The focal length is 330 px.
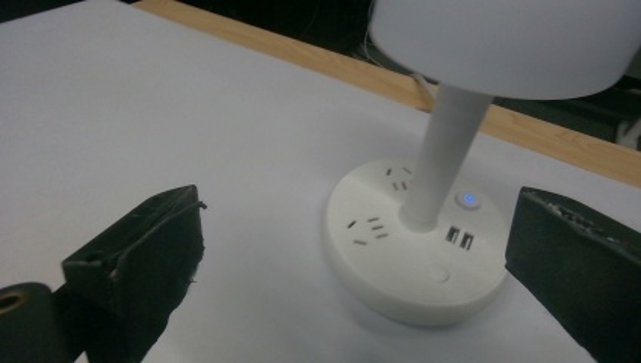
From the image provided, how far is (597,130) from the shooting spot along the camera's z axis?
52.12 inches

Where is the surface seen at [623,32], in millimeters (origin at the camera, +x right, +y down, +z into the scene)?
(89, -44, 96)

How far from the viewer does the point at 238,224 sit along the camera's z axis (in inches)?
9.22

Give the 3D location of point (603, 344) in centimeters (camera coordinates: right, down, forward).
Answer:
(5.7, 3.2, 6.5)

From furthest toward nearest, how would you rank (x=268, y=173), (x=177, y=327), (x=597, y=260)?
1. (x=268, y=173)
2. (x=177, y=327)
3. (x=597, y=260)

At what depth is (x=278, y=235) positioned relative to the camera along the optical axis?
0.230m

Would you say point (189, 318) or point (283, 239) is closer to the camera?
point (189, 318)

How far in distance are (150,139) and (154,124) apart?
0.075ft

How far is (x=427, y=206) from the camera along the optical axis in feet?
0.612

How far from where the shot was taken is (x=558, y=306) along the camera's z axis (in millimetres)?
74

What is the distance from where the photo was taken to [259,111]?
0.329 m

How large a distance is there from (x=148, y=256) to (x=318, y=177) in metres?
0.208

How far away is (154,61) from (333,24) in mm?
1353

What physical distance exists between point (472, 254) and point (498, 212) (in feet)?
0.140

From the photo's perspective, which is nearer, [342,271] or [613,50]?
[613,50]

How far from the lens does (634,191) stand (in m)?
0.276

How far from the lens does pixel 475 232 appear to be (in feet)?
0.663

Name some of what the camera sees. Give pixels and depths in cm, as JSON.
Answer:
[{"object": "shade", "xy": [507, 41], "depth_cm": 9.5}, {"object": "small lit blue button", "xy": [467, 200], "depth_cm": 21.7}, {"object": "stem", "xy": [445, 152], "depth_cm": 15.8}]
